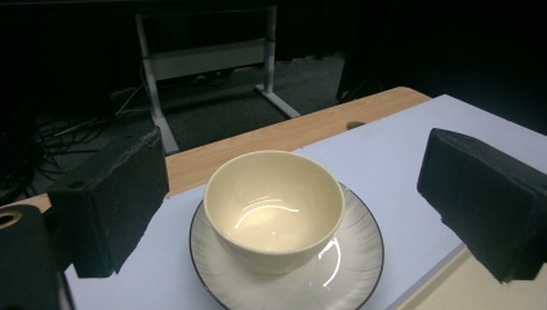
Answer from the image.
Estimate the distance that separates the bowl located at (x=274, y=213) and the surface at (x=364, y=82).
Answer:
54.6 in or so.
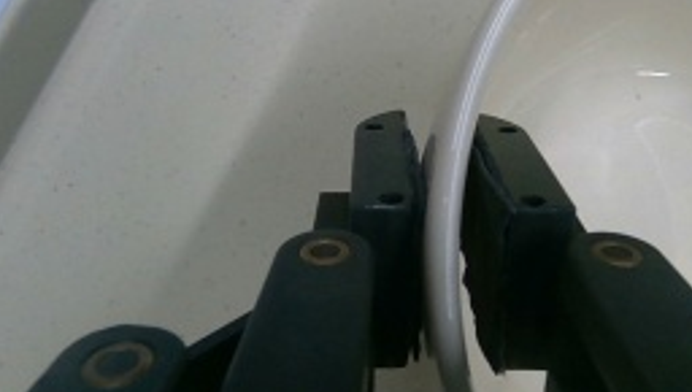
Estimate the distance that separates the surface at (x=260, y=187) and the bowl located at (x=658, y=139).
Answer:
3.5 in or so.
